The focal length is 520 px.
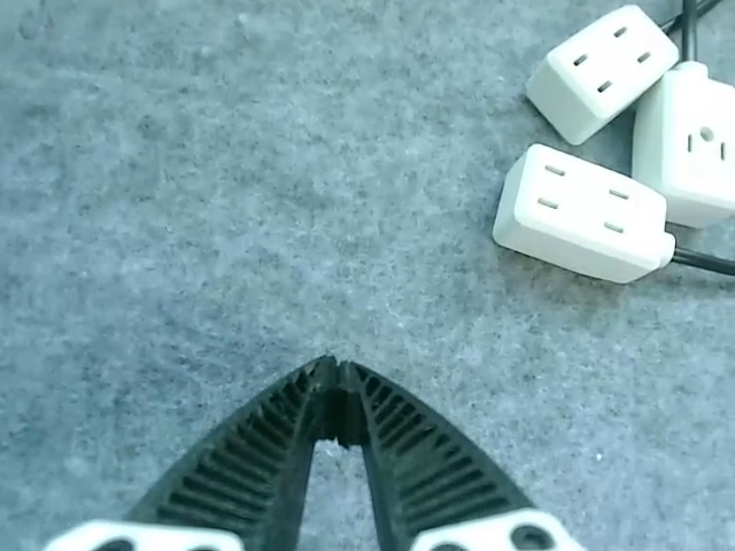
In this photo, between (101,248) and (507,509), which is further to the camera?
(101,248)

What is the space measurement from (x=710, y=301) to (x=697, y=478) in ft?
0.217

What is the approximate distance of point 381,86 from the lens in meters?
0.202

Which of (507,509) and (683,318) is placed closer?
(507,509)

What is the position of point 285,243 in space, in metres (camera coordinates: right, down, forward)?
(-0.033, -0.012, 0.179)

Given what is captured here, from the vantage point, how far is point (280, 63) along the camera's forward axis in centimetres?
19.7

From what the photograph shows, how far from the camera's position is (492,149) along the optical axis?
205 mm

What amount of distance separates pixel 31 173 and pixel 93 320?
0.179ft

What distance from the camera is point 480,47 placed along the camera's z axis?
0.215 m

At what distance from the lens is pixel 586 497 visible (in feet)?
0.568

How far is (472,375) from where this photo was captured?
17.9 centimetres

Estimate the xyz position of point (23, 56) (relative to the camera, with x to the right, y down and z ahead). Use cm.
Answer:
(-12.4, -7.7, 17.9)

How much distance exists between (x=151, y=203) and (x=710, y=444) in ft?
0.699

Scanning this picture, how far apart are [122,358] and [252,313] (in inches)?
1.65

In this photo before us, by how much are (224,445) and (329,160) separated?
120 mm

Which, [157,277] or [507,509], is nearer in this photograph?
[507,509]

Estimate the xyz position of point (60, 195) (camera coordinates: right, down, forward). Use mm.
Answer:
(-105, -27, 171)

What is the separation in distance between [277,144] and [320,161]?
0.055 feet

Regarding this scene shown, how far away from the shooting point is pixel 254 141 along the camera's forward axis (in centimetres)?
18.7

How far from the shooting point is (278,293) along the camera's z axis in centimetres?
17.4

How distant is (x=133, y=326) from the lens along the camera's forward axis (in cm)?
16.6
